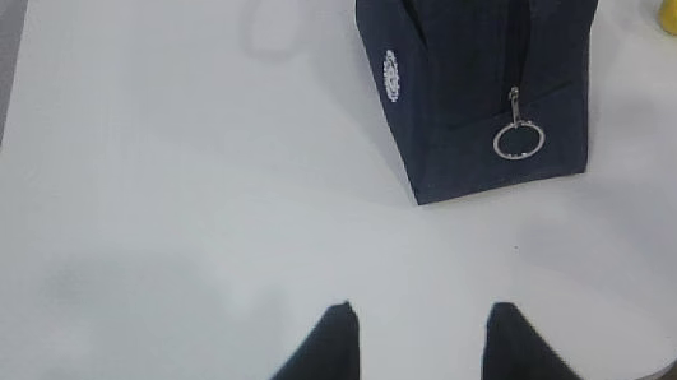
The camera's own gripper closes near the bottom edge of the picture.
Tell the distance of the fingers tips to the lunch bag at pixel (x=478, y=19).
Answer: Around 0.223 m.
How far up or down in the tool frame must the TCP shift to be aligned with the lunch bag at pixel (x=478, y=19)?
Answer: 0.040 m up.
